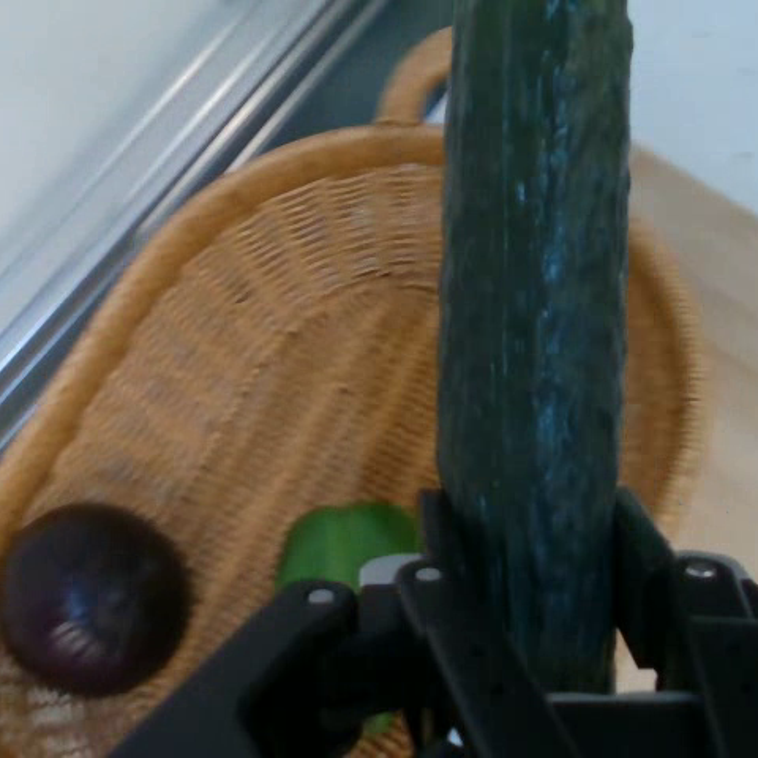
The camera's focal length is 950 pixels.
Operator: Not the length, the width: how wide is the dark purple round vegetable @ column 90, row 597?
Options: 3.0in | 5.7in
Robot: 3.0in
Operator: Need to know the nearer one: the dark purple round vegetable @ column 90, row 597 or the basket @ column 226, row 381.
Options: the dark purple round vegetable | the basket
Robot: the dark purple round vegetable
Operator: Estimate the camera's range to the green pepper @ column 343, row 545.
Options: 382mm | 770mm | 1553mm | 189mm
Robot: 382mm
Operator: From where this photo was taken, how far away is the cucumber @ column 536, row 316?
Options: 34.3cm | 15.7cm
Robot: 15.7cm
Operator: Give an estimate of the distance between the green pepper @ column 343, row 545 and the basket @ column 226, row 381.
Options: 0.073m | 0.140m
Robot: 0.140m
